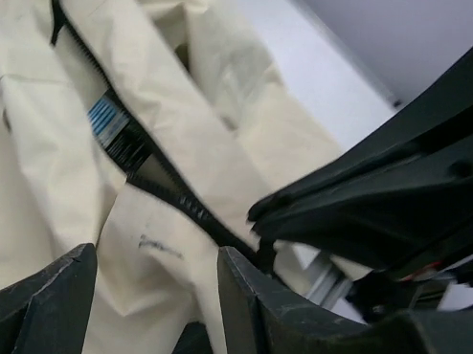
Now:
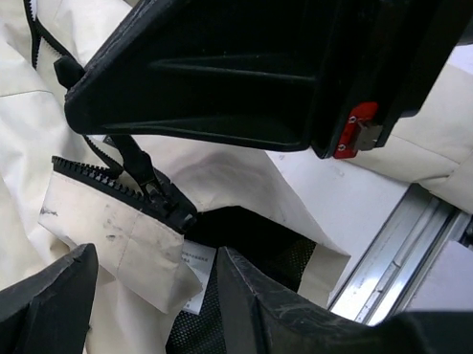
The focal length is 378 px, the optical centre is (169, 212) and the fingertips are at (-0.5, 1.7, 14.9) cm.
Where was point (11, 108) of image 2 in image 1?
[41, 96]
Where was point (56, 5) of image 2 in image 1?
[94, 4]
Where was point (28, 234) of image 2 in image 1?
[57, 231]
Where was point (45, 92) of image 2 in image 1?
[71, 88]
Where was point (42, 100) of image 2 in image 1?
[70, 96]
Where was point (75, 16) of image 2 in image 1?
[116, 26]
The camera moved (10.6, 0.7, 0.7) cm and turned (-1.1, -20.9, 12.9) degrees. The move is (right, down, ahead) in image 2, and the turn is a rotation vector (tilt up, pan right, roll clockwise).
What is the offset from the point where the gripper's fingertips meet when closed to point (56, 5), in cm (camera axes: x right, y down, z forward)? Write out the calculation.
Match in image 1: (94, 4)
Lens distortion: small
With the camera's turn undone = (94, 4) rotated by (1.1, 20.9, -12.9) degrees = (187, 6)
Disparity in x = 187 − 56 = 131 px
Pixels from centre = 187 − 169 = 18 px
Depth = (focal length × move right − pixels from centre × move ahead) / disparity = (378 × 10.6 − 18 × 0.7) / 131 = (4006.8 − 12.6) / 131 = 3994.2 / 131 = 30.5 cm
Right of the camera ≈ -9.3 cm
Down from the camera ≈ -17.0 cm
From the fingertips = (right, down, depth) − fingertips = (-9.3, -17.0, 30.5) − (-0.5, 1.7, 14.9) = (-8.8, -18.7, 15.6) cm
Would closing now pinch that exact spot? no
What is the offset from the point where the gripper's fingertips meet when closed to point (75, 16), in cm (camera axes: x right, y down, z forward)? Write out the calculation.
Match in image 1: (116, 26)
Lens distortion: small
With the camera's turn undone = (116, 26) rotated by (1.1, 20.9, -12.9) degrees = (213, 19)
Disparity in x = 213 − 75 = 138 px
Pixels from centre = 213 − 169 = 44 px
Depth = (focal length × move right − pixels from centre × move ahead) / disparity = (378 × 10.6 − 44 × 0.7) / 138 = (4006.8 − 30.8) / 138 = 3976 / 138 = 28.8 cm
Right of the camera ≈ -7.2 cm
Down from the camera ≈ -15.1 cm
From the fingertips = (right, down, depth) − fingertips = (-7.2, -15.1, 28.8) − (-0.5, 1.7, 14.9) = (-6.7, -16.8, 13.9) cm
Would closing now pinch that exact spot? no
